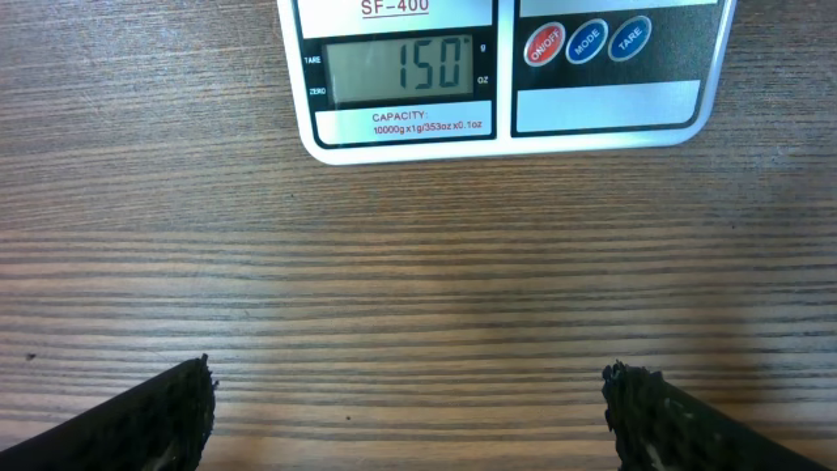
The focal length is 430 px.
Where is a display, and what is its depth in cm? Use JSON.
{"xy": [420, 67], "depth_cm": 14.9}
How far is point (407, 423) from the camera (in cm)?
22.0
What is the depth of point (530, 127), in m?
0.16
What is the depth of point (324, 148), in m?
0.16
